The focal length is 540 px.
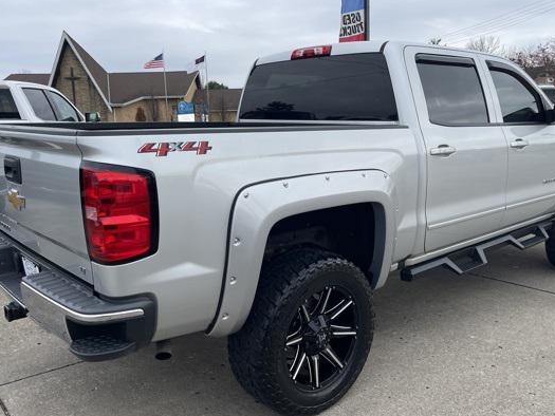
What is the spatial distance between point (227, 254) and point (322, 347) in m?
0.81

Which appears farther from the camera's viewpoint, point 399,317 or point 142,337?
point 399,317

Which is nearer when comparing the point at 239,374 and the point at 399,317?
the point at 239,374

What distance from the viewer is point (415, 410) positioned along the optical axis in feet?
9.16

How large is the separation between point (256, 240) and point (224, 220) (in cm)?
17

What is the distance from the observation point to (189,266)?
87.7 inches

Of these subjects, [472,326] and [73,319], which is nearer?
[73,319]

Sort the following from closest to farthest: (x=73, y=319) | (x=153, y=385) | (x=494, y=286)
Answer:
(x=73, y=319)
(x=153, y=385)
(x=494, y=286)

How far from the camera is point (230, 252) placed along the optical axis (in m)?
2.31

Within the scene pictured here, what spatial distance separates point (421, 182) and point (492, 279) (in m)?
2.21

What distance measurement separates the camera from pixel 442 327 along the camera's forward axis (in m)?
3.85

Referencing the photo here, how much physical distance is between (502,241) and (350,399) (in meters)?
1.94

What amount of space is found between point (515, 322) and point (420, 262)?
1.04 m

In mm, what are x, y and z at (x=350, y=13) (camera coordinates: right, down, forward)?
(1343, -3588, 9956)

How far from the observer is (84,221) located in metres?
2.14

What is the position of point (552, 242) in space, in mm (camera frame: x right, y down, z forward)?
(2493, 311, 4854)

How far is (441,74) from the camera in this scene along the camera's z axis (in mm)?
3606

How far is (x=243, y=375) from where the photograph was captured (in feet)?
8.50

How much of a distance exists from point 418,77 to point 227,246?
1815 mm

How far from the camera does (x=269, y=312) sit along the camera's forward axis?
2.49m

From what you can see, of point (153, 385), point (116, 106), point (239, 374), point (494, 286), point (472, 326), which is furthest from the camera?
point (116, 106)

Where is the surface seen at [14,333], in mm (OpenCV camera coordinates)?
(-1882, 896, 3904)

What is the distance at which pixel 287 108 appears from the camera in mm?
4048
